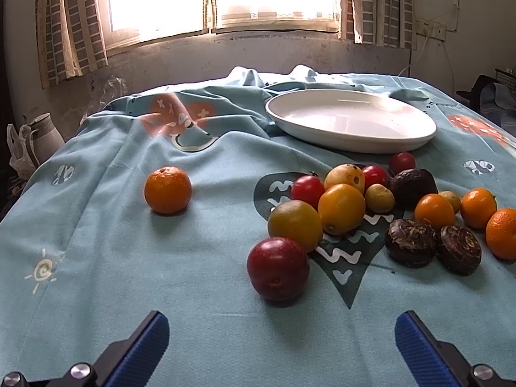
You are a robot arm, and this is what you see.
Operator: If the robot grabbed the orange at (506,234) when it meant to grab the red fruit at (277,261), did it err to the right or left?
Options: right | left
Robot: right
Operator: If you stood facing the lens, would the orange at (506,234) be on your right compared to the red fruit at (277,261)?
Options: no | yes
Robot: no
